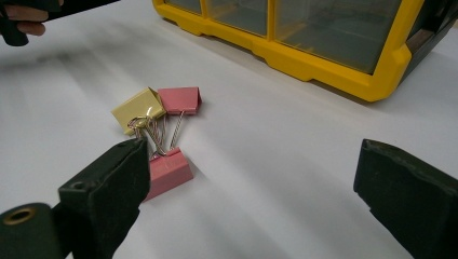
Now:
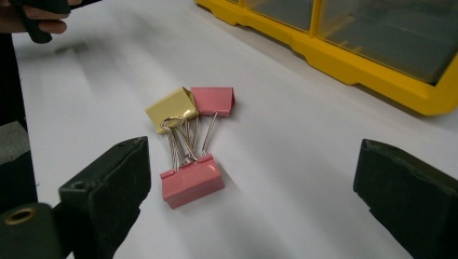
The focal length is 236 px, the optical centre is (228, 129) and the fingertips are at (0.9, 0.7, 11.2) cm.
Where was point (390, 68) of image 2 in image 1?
[339, 64]
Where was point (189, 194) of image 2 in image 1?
[158, 186]
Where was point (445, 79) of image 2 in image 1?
[379, 68]
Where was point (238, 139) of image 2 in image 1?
[206, 135]
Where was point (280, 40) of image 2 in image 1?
[241, 46]
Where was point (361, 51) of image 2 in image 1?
[313, 51]
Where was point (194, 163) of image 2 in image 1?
[162, 157]
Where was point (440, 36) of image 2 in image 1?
[376, 36]
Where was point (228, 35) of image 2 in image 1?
[193, 44]
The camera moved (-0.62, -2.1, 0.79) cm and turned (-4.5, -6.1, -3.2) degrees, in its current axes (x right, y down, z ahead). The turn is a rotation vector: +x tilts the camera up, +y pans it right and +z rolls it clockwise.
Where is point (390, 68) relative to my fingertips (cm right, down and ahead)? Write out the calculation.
Same point in image 1: (339, 64)
Lens distortion: small
Without the rotation = (339, 64) rotated by (4.5, 6.1, 3.2) degrees = (379, 47)
Parallax in y = 47 − 68 = -21 px
Pixels from centre = 47 − 129 = -82 px
Depth = (focal length × move down − pixels from centre × move ahead) / parallax = (236 × (-2.1) − (-82) × 0.79) / (-21) = (-495.6 − (-64.78)) / (-21) = -430.82 / (-21) = 20.5 cm
Right of the camera ≈ 14.2 cm
Down from the camera ≈ -5.4 cm
From the fingertips = (right, down, depth) − fingertips = (14.2, -5.4, 20.5) − (0.9, 0.7, 11.2) = (13.3, -6.1, 9.3) cm
Between the fingers? no
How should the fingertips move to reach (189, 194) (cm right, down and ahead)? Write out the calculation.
Same point in image 1: (158, 186)
Lens distortion: small
Without the rotation = (158, 186) rotated by (4.5, 6.1, 3.2) degrees = (183, 162)
Parallax in y = 162 − 194 = -32 px
Pixels from centre = 162 − 129 = 33 px
Depth = (focal length × move down − pixels from centre × move ahead) / parallax = (236 × (-2.1) − 33 × 0.79) / (-32) = (-495.6 − 26.07) / (-32) = -521.67 / (-32) = 16.3 cm
Right of the camera = (x − centre x) × depth / focal length = (189 − 228) × 16.3 / 236 = -2.7 cm
Down from the camera = (y − centre y) × depth / focal length = (194 − 129) × 16.3 / 236 = 4.5 cm
From the fingertips = (right, down, depth) − fingertips = (-2.7, 4.5, 16.3) − (0.9, 0.7, 11.2) = (-3.6, 3.8, 5.1) cm
Between the fingers? no
